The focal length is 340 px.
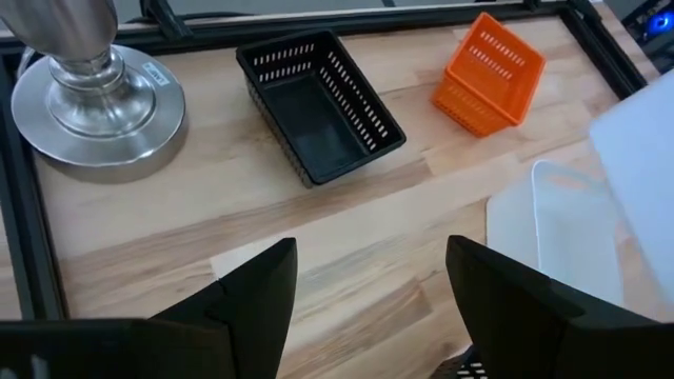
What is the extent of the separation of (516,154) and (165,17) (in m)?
0.470

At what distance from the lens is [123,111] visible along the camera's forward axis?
0.282 metres

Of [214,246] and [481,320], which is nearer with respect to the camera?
[481,320]

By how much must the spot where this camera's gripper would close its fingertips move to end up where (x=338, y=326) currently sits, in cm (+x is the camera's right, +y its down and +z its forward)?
(-1.2, 10.6, 20.8)

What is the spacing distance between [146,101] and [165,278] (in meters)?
0.154

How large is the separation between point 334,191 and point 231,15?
24.4cm

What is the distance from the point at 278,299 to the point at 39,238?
0.893 ft

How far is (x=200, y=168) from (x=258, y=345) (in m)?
0.291

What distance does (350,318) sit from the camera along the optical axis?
324 millimetres

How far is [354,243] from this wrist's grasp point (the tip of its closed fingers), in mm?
246

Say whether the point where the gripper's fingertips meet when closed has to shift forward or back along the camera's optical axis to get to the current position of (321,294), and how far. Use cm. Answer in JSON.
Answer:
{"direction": "forward", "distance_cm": 21.4}

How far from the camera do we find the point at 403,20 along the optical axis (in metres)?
0.490

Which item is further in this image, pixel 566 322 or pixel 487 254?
pixel 487 254

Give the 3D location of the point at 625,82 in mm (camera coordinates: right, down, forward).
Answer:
(530, -206, 629)

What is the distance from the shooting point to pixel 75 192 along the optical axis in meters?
0.288

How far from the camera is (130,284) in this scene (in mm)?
276

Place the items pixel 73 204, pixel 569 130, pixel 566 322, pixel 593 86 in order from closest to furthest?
pixel 566 322, pixel 73 204, pixel 569 130, pixel 593 86

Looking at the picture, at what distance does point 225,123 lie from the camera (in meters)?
0.357

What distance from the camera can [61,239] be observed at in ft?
0.894

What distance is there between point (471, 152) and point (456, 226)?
0.115 m

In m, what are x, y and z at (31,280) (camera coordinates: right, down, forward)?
(-0.223, 0.063, 0.244)

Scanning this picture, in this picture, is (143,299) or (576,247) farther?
(576,247)

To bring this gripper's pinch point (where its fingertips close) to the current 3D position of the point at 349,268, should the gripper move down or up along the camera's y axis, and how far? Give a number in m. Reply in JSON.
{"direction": "down", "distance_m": 0.057}

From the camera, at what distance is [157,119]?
30.0 cm

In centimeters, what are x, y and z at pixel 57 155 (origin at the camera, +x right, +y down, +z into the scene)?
(-22.6, -3.0, 26.9)

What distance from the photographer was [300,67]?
1.290ft

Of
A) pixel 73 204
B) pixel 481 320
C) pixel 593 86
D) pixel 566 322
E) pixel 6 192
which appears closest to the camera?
pixel 566 322
